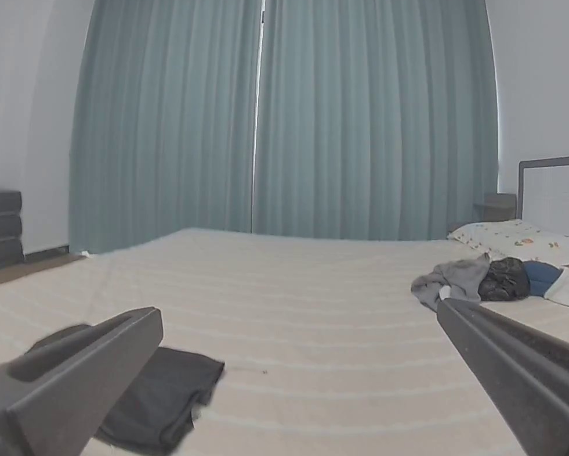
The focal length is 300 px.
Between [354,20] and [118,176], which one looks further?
[118,176]

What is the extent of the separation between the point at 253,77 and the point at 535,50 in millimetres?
1799

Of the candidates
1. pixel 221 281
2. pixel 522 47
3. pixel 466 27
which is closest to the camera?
pixel 221 281

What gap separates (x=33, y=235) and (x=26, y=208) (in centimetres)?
22.0

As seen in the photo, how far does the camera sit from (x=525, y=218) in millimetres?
1391

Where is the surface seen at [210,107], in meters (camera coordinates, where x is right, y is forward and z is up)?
(-0.531, 1.981, 0.831)

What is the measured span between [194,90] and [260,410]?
209.1cm

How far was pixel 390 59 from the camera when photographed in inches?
68.32

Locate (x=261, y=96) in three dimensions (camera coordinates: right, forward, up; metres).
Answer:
(-0.159, 1.909, 0.885)

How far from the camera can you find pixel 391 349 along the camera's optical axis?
578 millimetres

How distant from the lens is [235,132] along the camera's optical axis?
1980 mm

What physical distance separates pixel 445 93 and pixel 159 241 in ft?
6.414

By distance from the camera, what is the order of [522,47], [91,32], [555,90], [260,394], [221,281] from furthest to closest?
[91,32] > [522,47] > [555,90] > [221,281] > [260,394]

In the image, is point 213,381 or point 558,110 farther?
point 558,110

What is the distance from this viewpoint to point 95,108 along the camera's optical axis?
7.030 ft

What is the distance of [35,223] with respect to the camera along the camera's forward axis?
1.998 m

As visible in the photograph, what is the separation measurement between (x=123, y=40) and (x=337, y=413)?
2795 millimetres

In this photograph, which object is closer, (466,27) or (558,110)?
(558,110)

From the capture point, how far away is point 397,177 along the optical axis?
1.876m

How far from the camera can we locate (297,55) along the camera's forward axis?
1825 mm

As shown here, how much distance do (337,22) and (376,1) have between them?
0.335m

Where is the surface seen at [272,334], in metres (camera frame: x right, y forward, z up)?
(-0.026, 0.647, -0.228)

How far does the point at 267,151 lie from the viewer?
197.0cm
